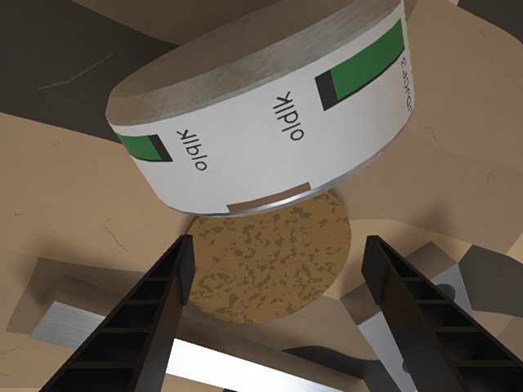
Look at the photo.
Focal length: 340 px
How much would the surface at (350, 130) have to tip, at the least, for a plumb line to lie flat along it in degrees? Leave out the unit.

78

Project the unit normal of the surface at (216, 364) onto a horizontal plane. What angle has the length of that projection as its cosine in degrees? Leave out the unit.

90

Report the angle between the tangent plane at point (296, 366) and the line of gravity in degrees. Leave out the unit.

0

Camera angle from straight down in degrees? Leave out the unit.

32

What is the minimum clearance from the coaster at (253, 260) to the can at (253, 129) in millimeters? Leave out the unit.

31

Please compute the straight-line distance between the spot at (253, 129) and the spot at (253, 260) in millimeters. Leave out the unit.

129

